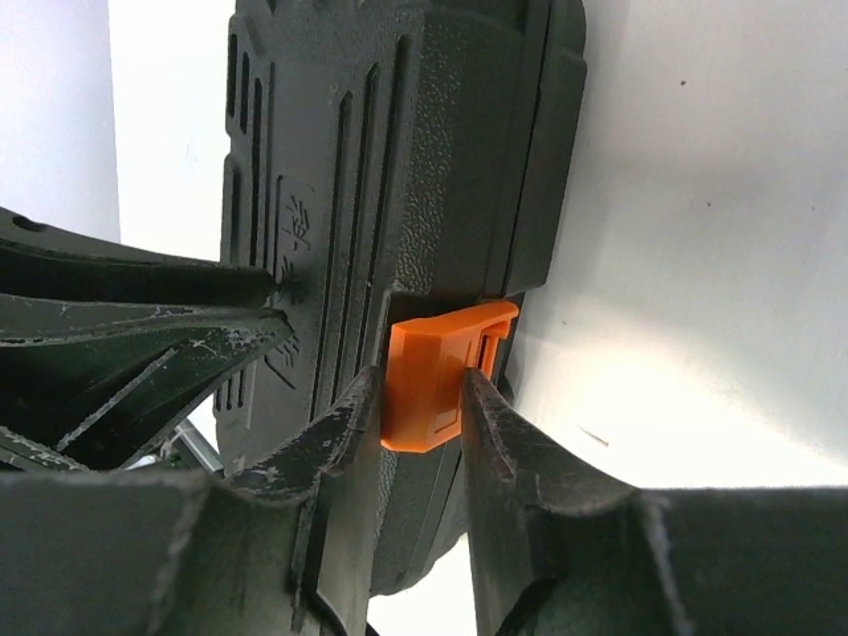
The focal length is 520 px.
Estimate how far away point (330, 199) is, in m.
0.170
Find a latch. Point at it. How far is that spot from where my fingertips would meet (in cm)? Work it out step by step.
Where the fingertips would meet: at (421, 376), depth ≈ 14.9 cm
Latch: at (431, 378), depth ≈ 13.4 cm
Ahead = object depth - fingertip depth = 13.4 - 14.9 = -1.5 cm
Right of the fingertips ≈ 0.3 cm
Down from the fingertips ≈ -0.1 cm
Total distance = sqrt(ahead^2 + right^2 + down^2) = sqrt((-1.5)^2 + 0.3^2 + (-0.1)^2) = 1.5 cm
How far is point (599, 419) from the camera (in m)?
0.179
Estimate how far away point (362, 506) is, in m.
0.093
